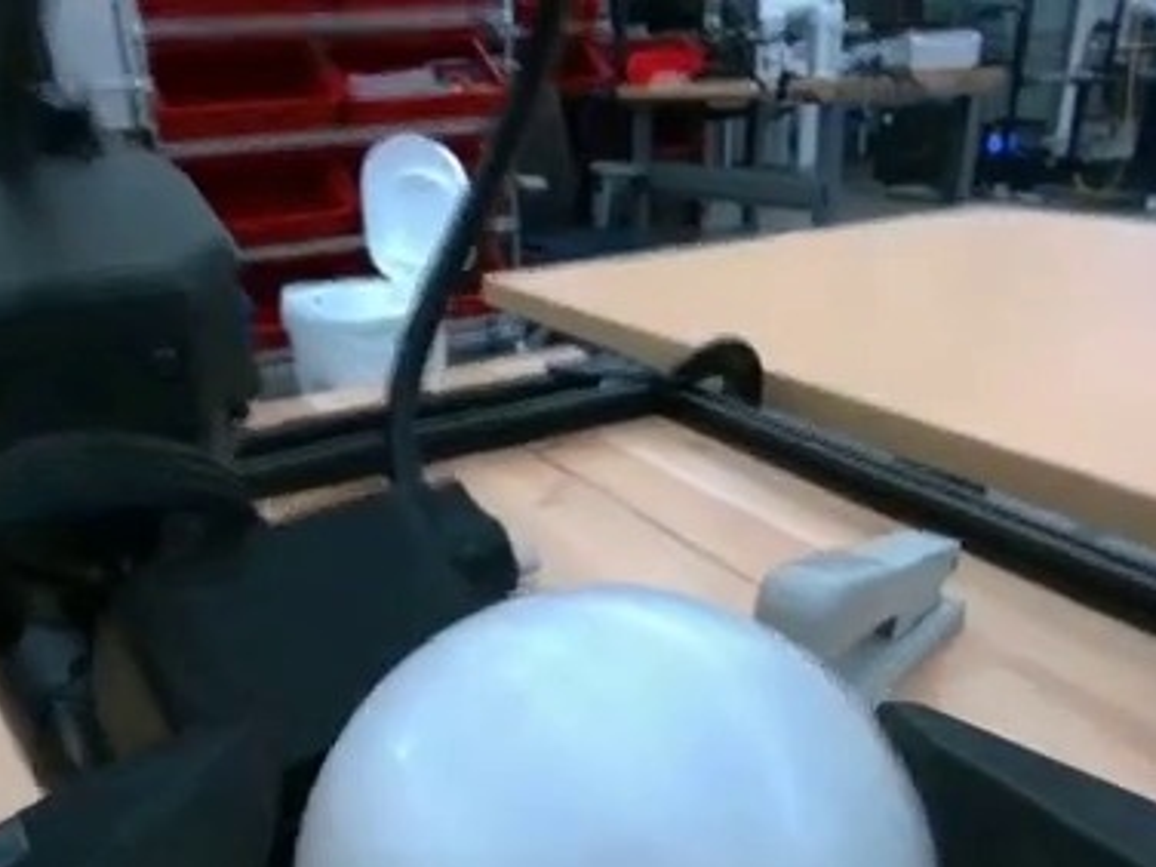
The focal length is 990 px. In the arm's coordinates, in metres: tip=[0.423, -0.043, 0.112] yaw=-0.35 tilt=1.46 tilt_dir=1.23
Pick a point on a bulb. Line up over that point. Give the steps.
Bulb: at (619, 865)
Where the gripper would land: (575, 722)
Gap right in the picture: about 0.001 m
Gap up in the picture: about -0.027 m
Picture right, in the arm's axes = (cos(yaw), sin(yaw)) = (cos(-0.35), sin(-0.35)) = (0.939, -0.343)
Picture up, in the arm's axes = (-sin(yaw), cos(yaw)) = (0.343, 0.939)
Move = gap right * picture right + gap up * picture up = 0.001 * (0.939, -0.343) + (-0.027) * (0.343, 0.939) = (-0.008, -0.026) m
New position = tip + move = (0.423, -0.043) + (-0.008, -0.026) = (0.415, -0.069) m
Length of the move = sqrt((-0.008)^2 + (-0.026)^2) = 0.027 m
Already lined up (within 0.02 m)? 0.027 >= 0.02, so no
